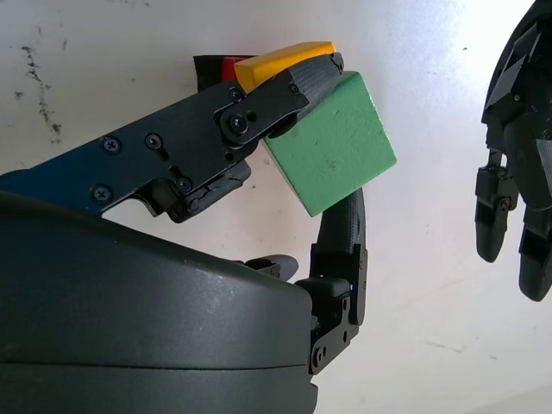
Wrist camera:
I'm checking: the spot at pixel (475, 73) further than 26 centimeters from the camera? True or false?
True
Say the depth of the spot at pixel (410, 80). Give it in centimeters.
31.2 centimeters
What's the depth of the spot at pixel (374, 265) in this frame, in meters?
0.394 meters
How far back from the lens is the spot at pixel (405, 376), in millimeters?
505 millimeters
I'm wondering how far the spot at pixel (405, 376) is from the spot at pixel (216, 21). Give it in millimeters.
523 millimeters
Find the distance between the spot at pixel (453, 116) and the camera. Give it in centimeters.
34.1 centimeters
